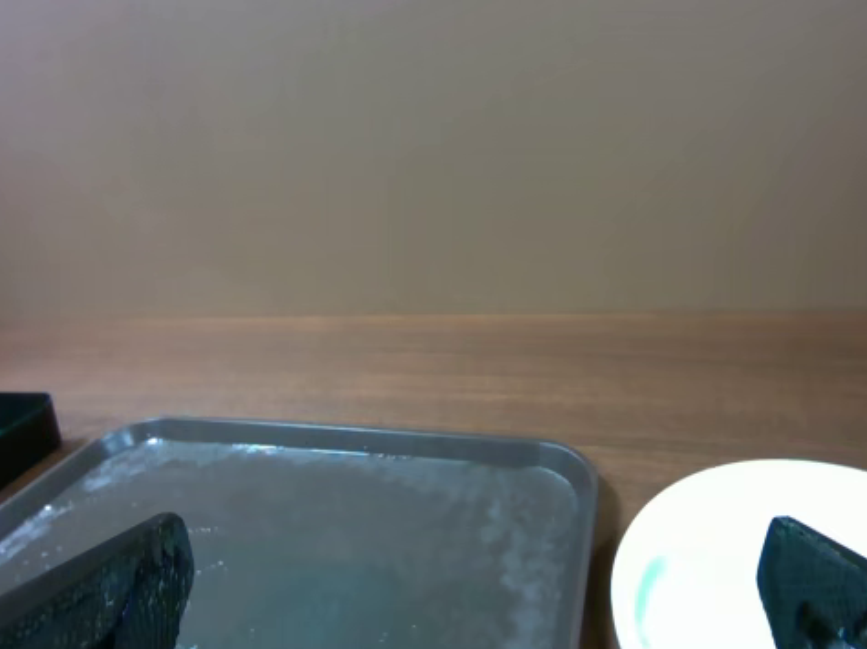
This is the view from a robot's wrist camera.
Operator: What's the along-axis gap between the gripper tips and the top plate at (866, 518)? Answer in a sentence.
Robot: In the gripper's forward direction, the gap from the tips to the top plate at (866, 518) measures 6.6 in.
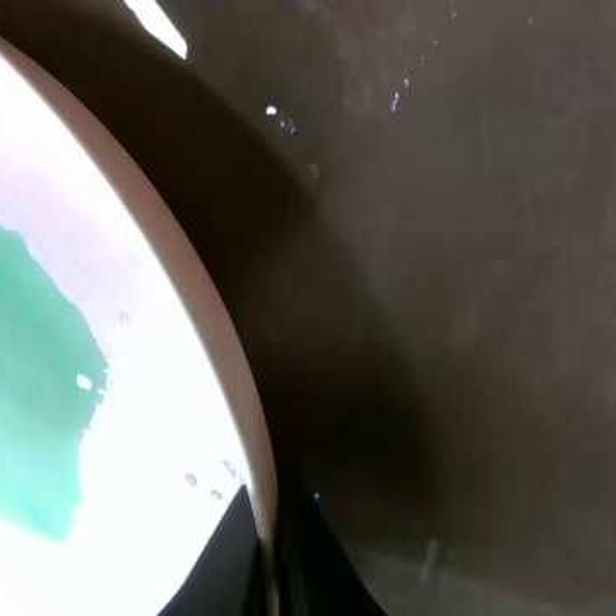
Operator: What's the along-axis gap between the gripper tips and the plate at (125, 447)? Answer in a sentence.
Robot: In the gripper's forward direction, the gap from the tips to the plate at (125, 447) measures 0.7 in.
